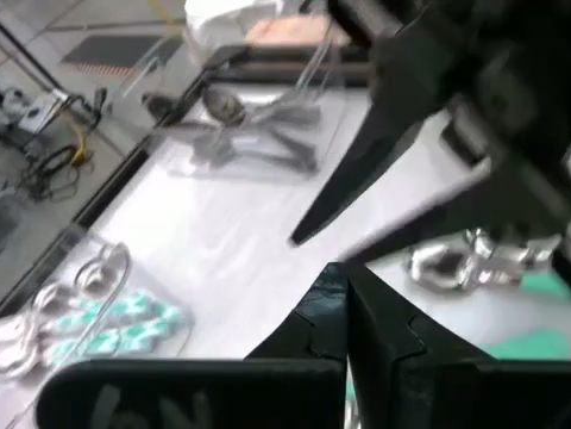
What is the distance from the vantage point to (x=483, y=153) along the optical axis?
137mm

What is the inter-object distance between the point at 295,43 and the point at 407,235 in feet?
1.72

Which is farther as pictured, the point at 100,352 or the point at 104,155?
the point at 104,155

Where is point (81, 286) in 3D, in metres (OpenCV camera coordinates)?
(-0.228, 0.081, 0.439)

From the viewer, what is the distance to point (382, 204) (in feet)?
1.19

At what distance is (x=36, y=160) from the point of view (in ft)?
8.64

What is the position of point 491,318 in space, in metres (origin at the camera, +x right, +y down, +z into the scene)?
(0.147, 0.074, 0.266)

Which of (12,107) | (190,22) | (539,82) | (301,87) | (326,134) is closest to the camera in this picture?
(539,82)

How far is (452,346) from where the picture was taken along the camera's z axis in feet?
0.20

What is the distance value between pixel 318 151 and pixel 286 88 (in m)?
0.14

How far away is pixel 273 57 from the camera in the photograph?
57.8 cm

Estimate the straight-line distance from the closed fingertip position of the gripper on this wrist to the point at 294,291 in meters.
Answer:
0.24

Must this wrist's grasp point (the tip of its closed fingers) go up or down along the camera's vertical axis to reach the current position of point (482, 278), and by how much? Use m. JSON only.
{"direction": "down", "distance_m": 0.027}

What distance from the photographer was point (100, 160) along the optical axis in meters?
2.42

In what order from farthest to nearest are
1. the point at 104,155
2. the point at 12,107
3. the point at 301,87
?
the point at 12,107
the point at 104,155
the point at 301,87

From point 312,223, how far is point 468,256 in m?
0.19

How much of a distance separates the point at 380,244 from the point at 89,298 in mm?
386

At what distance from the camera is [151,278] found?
412mm

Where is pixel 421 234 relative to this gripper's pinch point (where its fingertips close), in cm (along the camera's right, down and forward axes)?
(3.2, -1.3, 2.4)

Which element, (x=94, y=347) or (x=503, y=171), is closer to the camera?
(x=503, y=171)

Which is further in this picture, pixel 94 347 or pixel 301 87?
pixel 301 87

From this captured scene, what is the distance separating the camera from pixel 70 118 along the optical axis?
2.84 meters

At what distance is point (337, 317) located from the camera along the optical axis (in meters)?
0.07

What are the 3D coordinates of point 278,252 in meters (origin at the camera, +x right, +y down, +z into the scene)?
(-0.006, 0.036, 0.373)

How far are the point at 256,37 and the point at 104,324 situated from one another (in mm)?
506

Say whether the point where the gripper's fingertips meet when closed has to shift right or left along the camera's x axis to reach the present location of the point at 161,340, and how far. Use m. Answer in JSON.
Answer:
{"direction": "left", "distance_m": 0.128}

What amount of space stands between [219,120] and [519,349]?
16.69 inches
